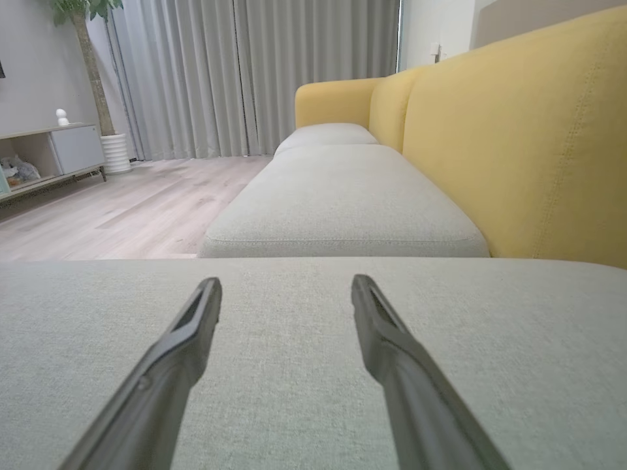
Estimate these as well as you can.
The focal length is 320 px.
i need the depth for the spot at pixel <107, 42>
128.9 in
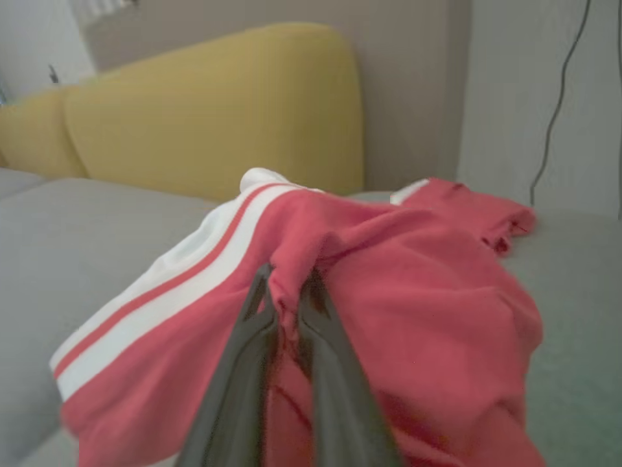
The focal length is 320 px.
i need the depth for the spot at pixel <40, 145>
53.8 in
